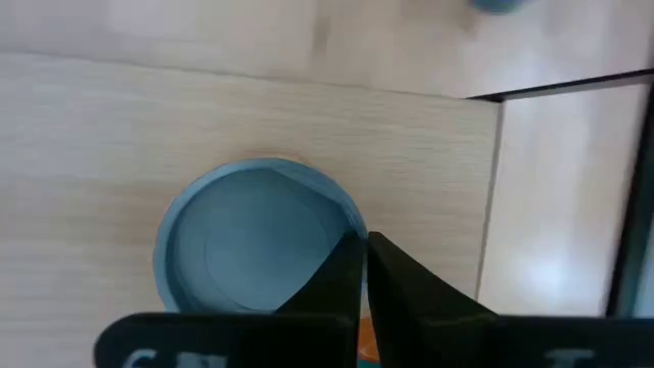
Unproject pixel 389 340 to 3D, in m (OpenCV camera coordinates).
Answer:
(0.014, 0.035, 0.075)

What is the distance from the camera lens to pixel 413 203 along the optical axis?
0.150 m

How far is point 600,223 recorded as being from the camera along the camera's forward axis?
241mm

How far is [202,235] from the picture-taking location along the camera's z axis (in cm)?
12.5

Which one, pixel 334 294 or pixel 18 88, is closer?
pixel 334 294

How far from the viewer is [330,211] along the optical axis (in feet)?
0.422

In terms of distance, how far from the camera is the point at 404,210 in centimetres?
15.0

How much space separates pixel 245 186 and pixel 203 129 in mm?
27

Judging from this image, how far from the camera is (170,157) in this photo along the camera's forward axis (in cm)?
12.2

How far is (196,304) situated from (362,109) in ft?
0.332

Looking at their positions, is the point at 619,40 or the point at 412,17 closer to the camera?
the point at 412,17

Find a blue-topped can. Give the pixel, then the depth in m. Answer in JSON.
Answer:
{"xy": [257, 240], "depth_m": 0.128}

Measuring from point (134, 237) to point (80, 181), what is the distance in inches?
1.06

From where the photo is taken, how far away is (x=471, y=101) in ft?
0.492

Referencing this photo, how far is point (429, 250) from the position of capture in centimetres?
15.6

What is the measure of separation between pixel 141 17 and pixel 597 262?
1.089 ft

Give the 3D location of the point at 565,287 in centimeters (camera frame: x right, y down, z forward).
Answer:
(17.4, 7.4, 24.2)

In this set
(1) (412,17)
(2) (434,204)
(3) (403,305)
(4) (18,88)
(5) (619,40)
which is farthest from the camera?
(5) (619,40)
